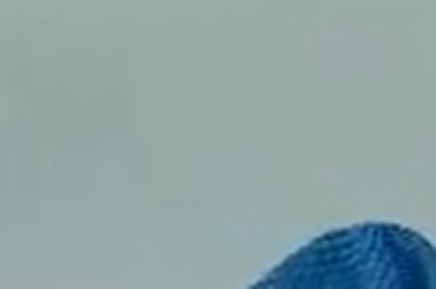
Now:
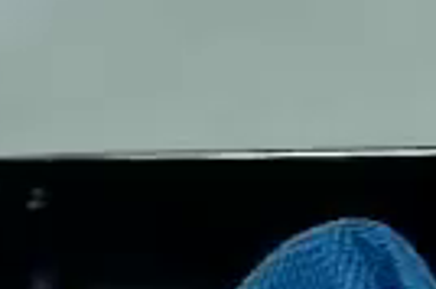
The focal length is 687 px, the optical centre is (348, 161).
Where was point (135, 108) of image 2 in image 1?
[33, 246]
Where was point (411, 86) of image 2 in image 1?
hidden
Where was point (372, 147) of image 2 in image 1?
out of view
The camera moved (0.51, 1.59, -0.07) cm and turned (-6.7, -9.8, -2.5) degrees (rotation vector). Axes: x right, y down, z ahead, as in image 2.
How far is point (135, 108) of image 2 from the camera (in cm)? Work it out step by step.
Same point in image 1: (33, 246)
Lens distortion: too large to triangulate
Depth ~ 21.2 cm
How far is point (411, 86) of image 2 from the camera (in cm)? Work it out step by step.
Same point in image 1: hidden, so can't triangulate
Depth ~ 18.0 cm
